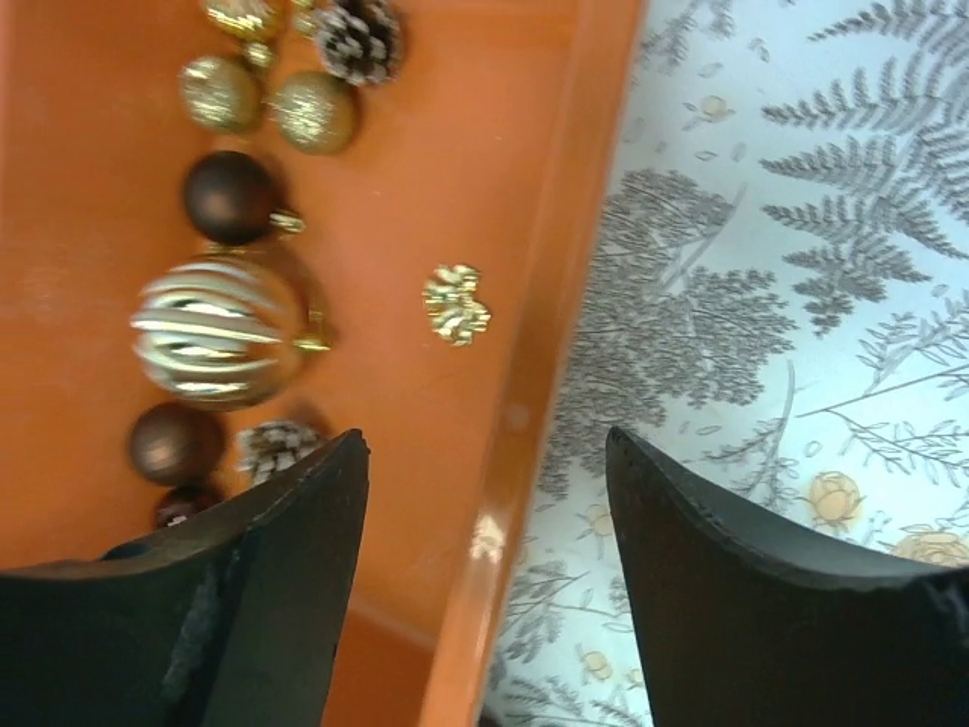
Input: Which one could be packed into the other's tight-fitting case, the gold ribbed ball at x=314, y=106 or the gold-and-white striped ball at x=220, y=321?
Output: the gold ribbed ball
Input: After turning the picture upside down, would the frosted pinecone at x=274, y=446 end up nearer the top edge than the gold-and-white striped ball at x=220, y=321?
Output: yes
Input: A scan reads the image's pixels row by row starting from the bottom. Which does it reach first, the frosted pinecone or the gold-and-white striped ball at x=220, y=321?
Output: the frosted pinecone
Input: Suppose the gold-and-white striped ball at x=220, y=321 gets the label 'smaller item' and the gold ribbed ball at x=314, y=106 gets 'larger item'. Is that labeling mistaken?
Output: yes
Input: With sorted(objs, key=lambda o: o.x), would the frosted pinecone appear before or after a detection at the image's centre column?
Output: before
